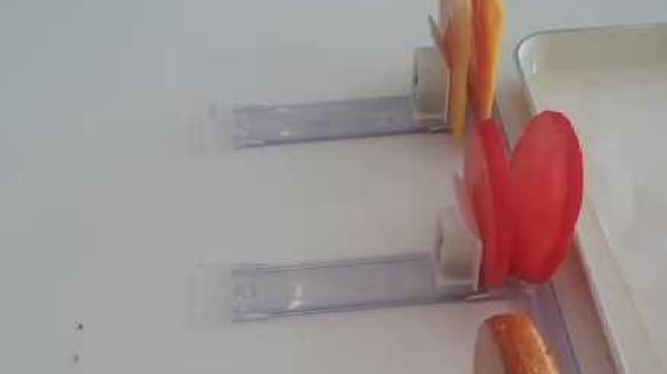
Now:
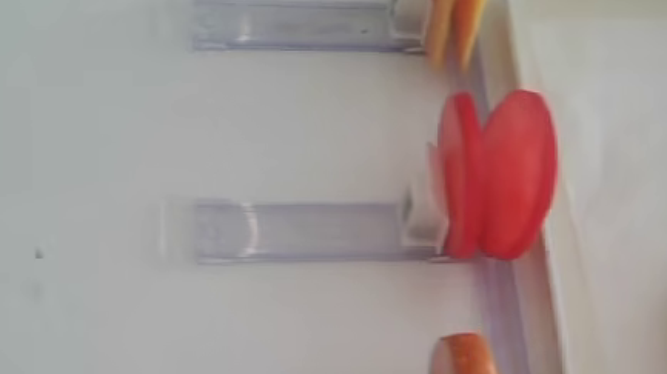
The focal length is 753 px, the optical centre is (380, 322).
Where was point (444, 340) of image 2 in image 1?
[484, 325]
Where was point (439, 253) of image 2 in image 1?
[477, 289]
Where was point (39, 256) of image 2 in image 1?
[84, 325]
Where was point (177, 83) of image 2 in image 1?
[217, 175]
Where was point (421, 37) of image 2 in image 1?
[443, 114]
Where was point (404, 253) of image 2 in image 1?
[441, 295]
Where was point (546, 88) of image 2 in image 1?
hidden
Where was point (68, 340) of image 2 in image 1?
out of view
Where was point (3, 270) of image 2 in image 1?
[50, 339]
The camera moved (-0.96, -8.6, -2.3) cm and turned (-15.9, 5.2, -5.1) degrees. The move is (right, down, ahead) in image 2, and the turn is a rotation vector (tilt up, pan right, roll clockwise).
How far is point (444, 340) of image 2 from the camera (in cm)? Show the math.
Match in image 1: (484, 325)
Lens distortion: small
Corrected for the turn = (484, 325) rotated by (15.9, -5.2, 5.1) degrees = (426, 118)
Parallax in y = 118 - 340 = -222 px
Pixels from centre = 118 - 322 = -204 px
Depth = (focal length * move down - pixels from centre * move ahead) / parallax = (753 * (-8.6) - (-204) * (-2.3)) / (-222) = (-6475.8 - 469.2) / (-222) = -6945 / (-222) = 31.3 cm
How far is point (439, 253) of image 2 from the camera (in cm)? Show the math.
Match in image 1: (477, 289)
Lens distortion: small
Corrected for the turn = (477, 289) rotated by (15.9, -5.2, 5.1) degrees = (423, 79)
Parallax in y = 79 - 253 = -174 px
Pixels from centre = 79 - 322 = -243 px
Depth = (focal length * move down - pixels from centre * move ahead) / parallax = (753 * (-8.6) - (-243) * (-2.3)) / (-174) = (-6475.8 - 558.9) / (-174) = -7034.7 / (-174) = 40.4 cm
